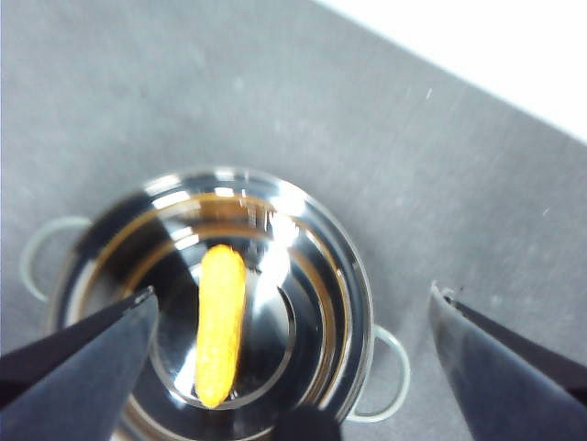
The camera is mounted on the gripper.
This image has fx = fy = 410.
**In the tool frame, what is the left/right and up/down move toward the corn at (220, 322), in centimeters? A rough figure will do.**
left: 7 / down: 14

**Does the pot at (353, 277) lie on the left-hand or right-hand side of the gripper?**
right

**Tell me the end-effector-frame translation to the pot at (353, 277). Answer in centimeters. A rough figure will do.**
right: 4 / down: 9 / forward: 18

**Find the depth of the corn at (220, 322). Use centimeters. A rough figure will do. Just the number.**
35

